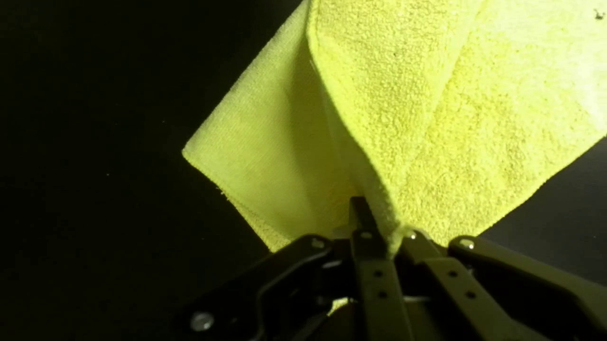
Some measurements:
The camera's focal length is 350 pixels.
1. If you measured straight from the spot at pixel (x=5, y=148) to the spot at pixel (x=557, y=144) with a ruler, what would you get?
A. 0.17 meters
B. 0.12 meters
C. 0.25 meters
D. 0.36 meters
D. 0.36 meters
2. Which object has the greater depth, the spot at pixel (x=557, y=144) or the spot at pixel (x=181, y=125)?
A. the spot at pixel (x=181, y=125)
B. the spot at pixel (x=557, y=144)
A. the spot at pixel (x=181, y=125)
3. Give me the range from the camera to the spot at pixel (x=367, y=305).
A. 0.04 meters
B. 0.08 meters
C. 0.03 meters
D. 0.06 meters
B. 0.08 meters
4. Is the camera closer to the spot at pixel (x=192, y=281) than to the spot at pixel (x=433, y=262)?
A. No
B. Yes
A. No
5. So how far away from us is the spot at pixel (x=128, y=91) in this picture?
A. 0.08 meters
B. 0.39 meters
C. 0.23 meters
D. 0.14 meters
C. 0.23 meters
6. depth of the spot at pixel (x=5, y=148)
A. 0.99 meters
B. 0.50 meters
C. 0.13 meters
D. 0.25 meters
D. 0.25 meters
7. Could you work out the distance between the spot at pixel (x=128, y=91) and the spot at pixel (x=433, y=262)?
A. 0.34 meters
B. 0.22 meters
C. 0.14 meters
B. 0.22 meters
